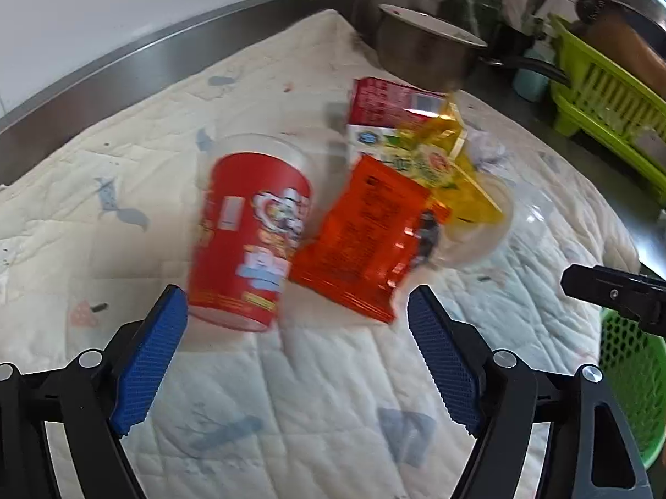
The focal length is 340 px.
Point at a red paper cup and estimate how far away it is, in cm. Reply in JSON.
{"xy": [248, 236], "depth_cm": 19.5}
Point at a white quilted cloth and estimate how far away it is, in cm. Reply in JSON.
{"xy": [295, 422], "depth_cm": 17.9}
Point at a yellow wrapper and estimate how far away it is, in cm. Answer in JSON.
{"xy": [449, 170], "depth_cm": 23.5}
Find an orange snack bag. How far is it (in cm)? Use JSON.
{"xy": [367, 241], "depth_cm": 22.6}
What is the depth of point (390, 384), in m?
0.20
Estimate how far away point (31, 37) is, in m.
0.18
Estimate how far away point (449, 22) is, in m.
0.54
